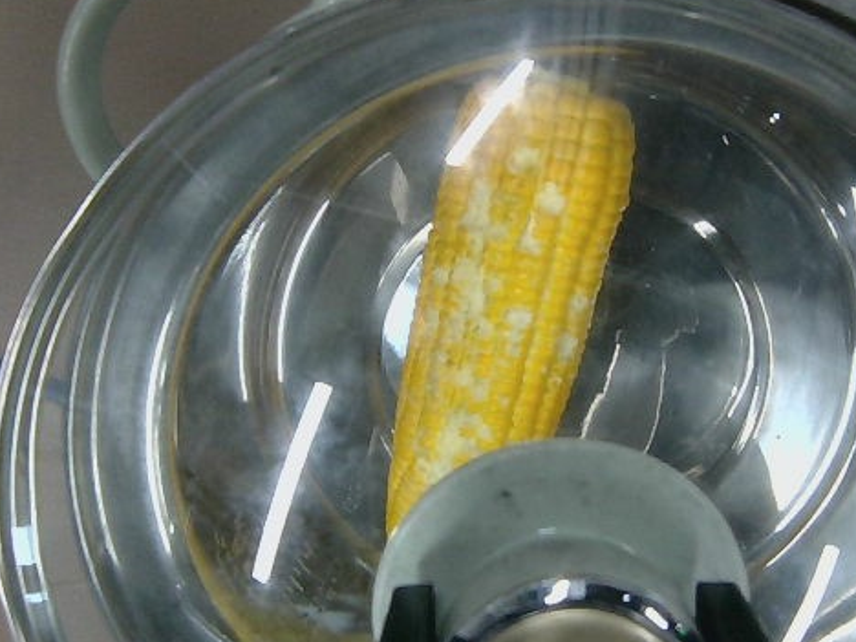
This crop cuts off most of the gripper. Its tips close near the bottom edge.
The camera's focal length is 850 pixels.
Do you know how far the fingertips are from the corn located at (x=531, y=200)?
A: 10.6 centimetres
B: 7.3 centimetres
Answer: A
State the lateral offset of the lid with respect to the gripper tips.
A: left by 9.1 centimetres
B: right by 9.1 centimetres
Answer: B
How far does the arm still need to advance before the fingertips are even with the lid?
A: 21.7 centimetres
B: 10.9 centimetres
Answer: B
